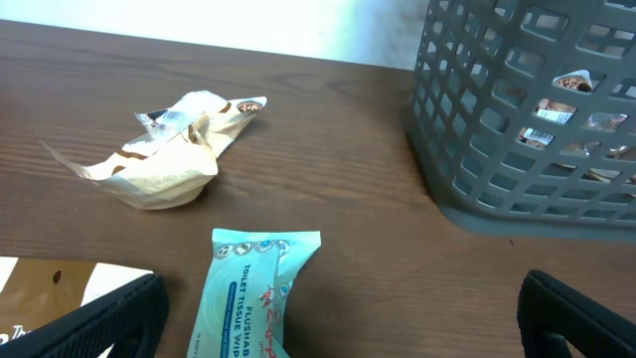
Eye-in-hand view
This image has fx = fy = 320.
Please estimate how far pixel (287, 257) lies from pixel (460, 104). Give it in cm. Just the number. 18.7
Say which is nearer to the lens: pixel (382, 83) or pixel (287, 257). pixel (287, 257)
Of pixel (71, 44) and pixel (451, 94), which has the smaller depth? pixel (451, 94)
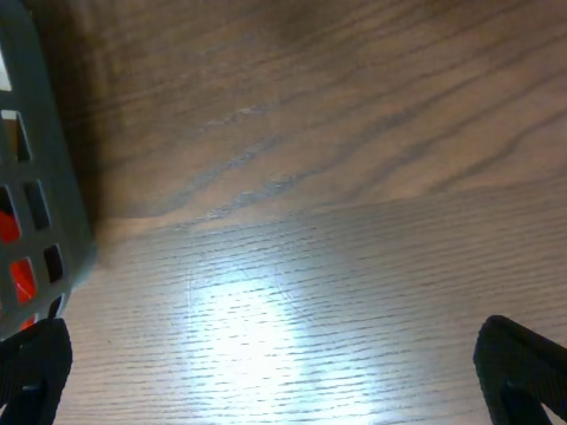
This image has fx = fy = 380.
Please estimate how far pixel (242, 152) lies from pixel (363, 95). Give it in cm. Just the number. 7.4
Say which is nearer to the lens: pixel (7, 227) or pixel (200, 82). pixel (7, 227)
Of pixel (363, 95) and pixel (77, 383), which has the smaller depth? pixel (363, 95)
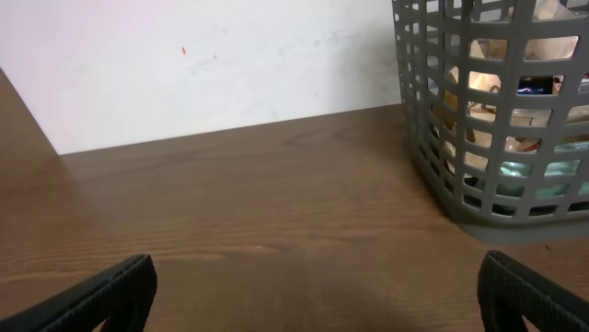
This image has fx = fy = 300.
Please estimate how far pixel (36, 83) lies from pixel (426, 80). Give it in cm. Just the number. 71.3
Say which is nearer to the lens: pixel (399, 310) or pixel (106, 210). pixel (399, 310)
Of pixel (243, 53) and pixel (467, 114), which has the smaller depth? pixel (467, 114)
